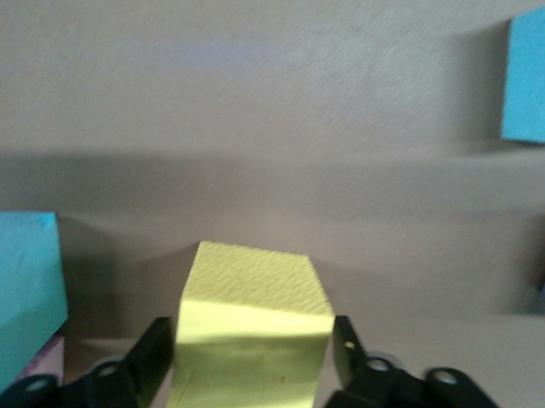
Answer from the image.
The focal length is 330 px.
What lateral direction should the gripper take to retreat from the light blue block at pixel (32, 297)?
right

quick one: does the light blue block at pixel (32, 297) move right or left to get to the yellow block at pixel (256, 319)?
right

